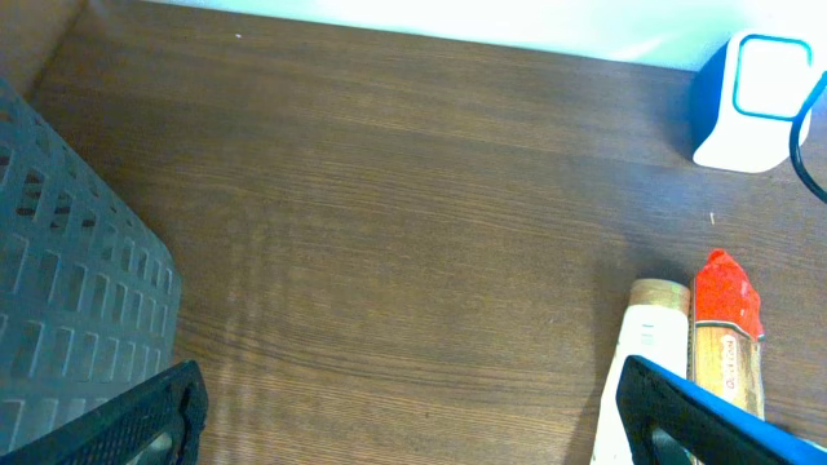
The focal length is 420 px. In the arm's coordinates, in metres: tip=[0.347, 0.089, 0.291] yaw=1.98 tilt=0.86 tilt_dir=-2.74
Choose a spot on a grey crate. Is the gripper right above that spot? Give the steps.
Grey crate: pixel (91, 283)
Where the gripper would land: (407, 403)
Gap right in the picture ≈ -0.202 m
Gap up in the picture ≈ 0.066 m
Picture right, in the arm's axes = (cos(yaw), sin(yaw)) = (cos(1.98), sin(1.98)) = (-0.398, 0.917)
Picture up, in the arm's axes = (-sin(yaw), cos(yaw)) = (-0.917, -0.398)
Move = gap right × picture right + gap up × picture up = -0.202 × (-0.398, 0.917) + 0.066 × (-0.917, -0.398) = (0.020, -0.212) m
New position = tip + move = (0.347, 0.089) + (0.020, -0.212) = (0.367, -0.123) m
Length of the move = √(0.020² + (-0.212)²) = 0.213 m
Lined up (within 0.02 m)? 0.213 ≥ 0.02, so no
